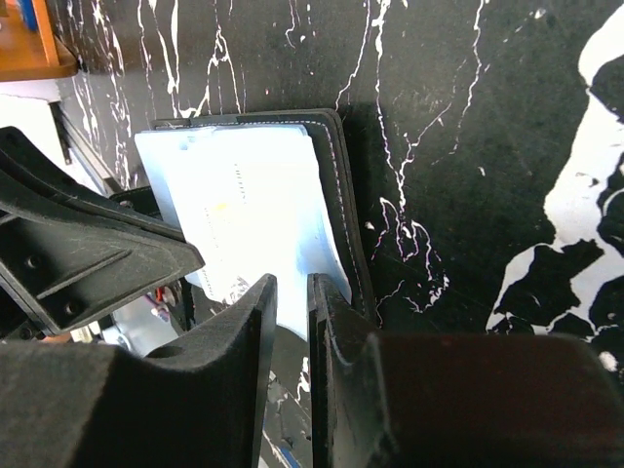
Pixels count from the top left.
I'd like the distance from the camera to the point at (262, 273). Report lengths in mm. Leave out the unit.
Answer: 175
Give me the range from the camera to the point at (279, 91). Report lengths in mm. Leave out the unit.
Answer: 144
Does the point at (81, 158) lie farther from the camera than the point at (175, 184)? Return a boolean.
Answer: true
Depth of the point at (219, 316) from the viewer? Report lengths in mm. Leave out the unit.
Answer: 102
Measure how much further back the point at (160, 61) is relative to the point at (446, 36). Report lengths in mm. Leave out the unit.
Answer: 128
